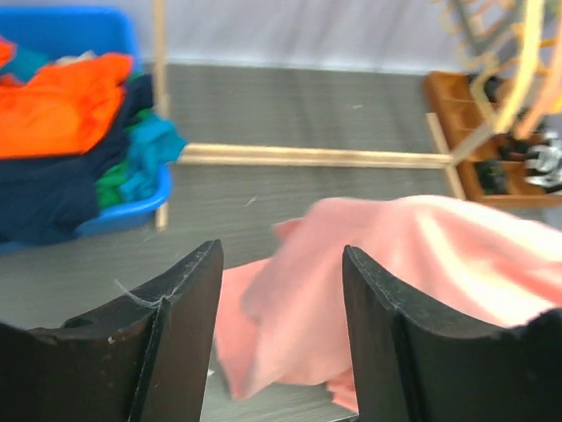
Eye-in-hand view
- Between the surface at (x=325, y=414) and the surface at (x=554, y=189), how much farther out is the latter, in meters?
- The range offset of the surface at (x=554, y=189) beyond the surface at (x=325, y=414) is 0.254 m.
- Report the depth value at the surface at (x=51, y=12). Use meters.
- The camera is separated from the surface at (x=51, y=12) by 0.635 m.
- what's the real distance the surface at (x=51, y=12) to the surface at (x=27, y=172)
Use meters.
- The estimated distance from the surface at (x=27, y=172) to the surface at (x=51, y=12) is 0.362 m.
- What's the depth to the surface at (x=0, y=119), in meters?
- In this image, the depth of the surface at (x=0, y=119) is roughly 0.434 m.
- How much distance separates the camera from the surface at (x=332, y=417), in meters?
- The surface at (x=332, y=417) appears at a camera distance of 0.579 m.
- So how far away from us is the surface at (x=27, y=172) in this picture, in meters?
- The camera sees the surface at (x=27, y=172) at a depth of 0.432 m.
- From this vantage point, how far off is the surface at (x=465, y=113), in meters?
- Looking through the camera, the surface at (x=465, y=113) is about 0.929 m away.
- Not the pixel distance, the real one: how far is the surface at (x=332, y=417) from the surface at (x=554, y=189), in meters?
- Going straight from the surface at (x=332, y=417) to the surface at (x=554, y=189) covers 0.681 m.
